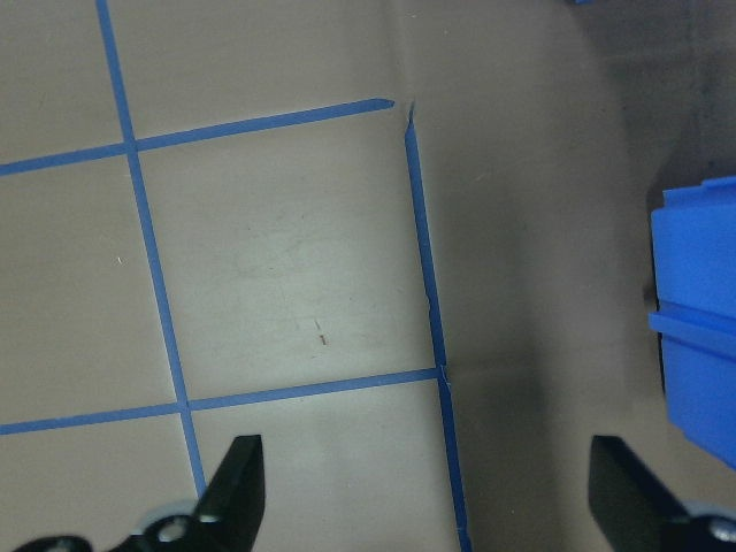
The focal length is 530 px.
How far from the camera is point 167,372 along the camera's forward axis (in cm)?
49.4

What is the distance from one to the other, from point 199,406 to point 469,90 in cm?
37.3

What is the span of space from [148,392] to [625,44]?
0.517 metres

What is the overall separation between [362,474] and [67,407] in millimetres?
287

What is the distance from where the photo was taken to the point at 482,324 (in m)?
0.474

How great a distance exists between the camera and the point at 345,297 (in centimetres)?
47.7

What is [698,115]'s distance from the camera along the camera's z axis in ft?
1.445

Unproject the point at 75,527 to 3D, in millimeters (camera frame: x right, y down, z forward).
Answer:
(-292, 247, 521)

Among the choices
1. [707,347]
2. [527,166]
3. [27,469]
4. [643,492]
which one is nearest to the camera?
[643,492]

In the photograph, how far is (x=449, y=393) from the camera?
0.484 meters

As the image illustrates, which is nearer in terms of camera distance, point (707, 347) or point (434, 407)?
point (707, 347)

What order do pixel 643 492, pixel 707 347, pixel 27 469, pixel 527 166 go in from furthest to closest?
pixel 27 469
pixel 527 166
pixel 707 347
pixel 643 492

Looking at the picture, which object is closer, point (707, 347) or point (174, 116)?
point (707, 347)

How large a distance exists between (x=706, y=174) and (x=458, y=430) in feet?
1.008

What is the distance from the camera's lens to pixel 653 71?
43.8 centimetres

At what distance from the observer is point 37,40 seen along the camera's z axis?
0.460 metres

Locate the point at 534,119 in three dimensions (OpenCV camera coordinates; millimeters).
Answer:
(136, -133, 448)

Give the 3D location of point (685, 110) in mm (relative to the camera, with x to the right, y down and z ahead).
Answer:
(260, -138, 441)

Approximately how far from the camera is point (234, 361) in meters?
0.490

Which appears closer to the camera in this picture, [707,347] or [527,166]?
[707,347]

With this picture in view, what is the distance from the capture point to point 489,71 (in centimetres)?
44.5

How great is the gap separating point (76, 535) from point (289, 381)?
0.885 feet

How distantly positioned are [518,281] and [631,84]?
0.613 feet
